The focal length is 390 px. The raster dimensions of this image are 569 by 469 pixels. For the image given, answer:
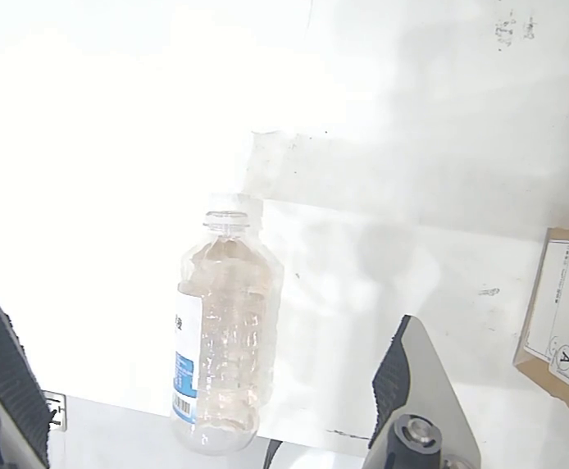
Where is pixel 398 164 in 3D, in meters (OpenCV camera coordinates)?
(0.075, -0.046, 0.293)

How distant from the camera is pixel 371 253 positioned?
0.298m

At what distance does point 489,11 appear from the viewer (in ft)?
0.937

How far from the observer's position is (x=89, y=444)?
90.5 cm

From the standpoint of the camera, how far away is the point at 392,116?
11.46 inches

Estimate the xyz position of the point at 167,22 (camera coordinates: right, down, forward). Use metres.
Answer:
(-0.082, -0.150, 0.288)

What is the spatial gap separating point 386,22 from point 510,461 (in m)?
0.324

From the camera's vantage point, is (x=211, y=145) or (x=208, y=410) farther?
(x=211, y=145)

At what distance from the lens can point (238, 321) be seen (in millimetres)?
230

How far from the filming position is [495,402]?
0.988 feet

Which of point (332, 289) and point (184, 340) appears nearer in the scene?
point (184, 340)

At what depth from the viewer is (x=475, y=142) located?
0.955 ft

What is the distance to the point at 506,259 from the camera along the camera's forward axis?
0.295 m

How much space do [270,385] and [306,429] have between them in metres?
0.047

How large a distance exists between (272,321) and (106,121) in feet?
0.654

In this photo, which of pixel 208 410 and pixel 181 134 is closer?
pixel 208 410

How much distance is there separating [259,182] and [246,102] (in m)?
0.056

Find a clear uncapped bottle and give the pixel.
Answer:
(218, 339)
